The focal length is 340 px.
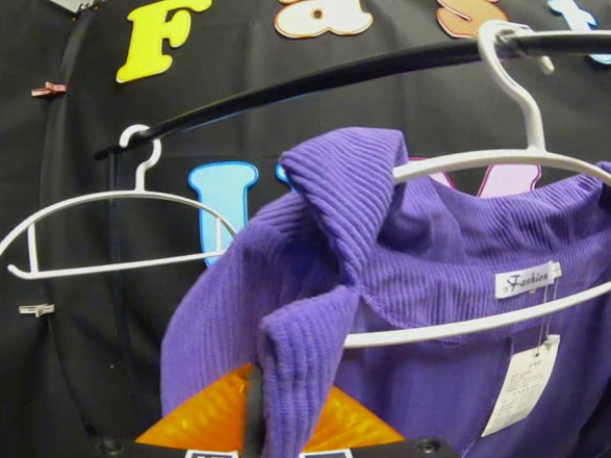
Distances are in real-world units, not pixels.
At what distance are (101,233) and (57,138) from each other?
37.1 cm

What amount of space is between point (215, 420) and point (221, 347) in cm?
4.2

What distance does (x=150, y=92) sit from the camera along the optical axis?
2.388 feet

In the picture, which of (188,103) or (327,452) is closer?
(327,452)

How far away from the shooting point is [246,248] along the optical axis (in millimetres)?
132

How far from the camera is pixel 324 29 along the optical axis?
66.3 cm

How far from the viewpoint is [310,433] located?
0.09m

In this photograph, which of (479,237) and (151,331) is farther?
(151,331)

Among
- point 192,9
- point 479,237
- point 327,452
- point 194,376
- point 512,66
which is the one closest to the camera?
point 327,452

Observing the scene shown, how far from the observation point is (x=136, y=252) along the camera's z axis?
29.29 inches

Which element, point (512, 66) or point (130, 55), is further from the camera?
point (130, 55)

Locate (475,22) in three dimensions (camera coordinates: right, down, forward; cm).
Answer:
(44.2, -55.5, 58.9)

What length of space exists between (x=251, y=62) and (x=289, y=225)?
0.72 m

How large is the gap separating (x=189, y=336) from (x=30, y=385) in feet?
3.44

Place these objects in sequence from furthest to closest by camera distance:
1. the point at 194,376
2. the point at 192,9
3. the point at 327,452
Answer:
the point at 192,9 → the point at 194,376 → the point at 327,452

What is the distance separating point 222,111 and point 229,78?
520 mm

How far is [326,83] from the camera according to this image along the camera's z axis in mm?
218

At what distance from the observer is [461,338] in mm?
167

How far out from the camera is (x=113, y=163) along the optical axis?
0.42 metres

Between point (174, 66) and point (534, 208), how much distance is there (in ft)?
2.82

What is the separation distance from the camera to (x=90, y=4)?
0.76 metres

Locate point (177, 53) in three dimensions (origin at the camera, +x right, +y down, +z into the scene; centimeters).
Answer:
(-32.7, -52.2, 71.3)

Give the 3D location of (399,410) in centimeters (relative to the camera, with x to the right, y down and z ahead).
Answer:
(5.7, 12.0, 16.1)
